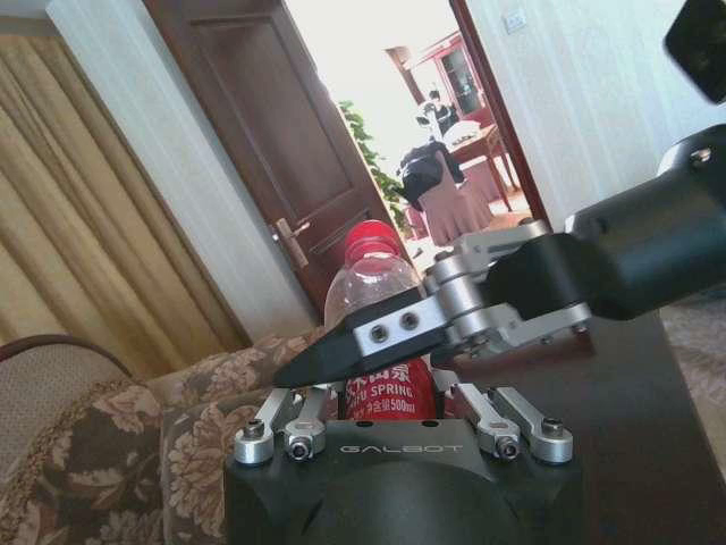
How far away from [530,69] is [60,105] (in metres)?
2.294

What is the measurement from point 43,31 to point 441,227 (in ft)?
9.499

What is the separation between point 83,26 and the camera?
1.875m

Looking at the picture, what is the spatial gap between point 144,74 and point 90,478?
5.156 feet

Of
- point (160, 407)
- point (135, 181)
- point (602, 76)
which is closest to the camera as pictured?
point (160, 407)

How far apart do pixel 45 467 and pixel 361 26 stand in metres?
5.696

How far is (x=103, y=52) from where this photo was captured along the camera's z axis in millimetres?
1892

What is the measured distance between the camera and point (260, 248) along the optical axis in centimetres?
204.6

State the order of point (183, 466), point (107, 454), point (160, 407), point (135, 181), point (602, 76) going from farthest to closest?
point (135, 181), point (602, 76), point (160, 407), point (107, 454), point (183, 466)

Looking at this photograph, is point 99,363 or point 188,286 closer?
point 99,363

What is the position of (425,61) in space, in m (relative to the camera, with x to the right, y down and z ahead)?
(0.850, -3.014, 6.197)

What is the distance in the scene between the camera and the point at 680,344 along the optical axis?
1.647 m

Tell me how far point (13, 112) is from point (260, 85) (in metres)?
1.163

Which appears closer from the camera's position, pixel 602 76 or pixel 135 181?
pixel 602 76

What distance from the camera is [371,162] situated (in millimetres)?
3459

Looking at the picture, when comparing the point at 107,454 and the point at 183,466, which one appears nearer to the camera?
the point at 183,466

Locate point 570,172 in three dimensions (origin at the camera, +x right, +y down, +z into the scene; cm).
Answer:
(93.9, -48.6, 203.6)

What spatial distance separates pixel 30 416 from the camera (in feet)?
4.141

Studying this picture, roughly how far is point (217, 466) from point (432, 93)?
6.140 metres

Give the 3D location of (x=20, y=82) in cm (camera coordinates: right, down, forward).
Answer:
(-166.0, -94.5, 213.9)

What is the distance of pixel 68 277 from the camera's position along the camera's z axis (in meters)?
2.051

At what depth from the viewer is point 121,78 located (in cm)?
191.5

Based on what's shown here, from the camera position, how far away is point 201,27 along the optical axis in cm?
183.1
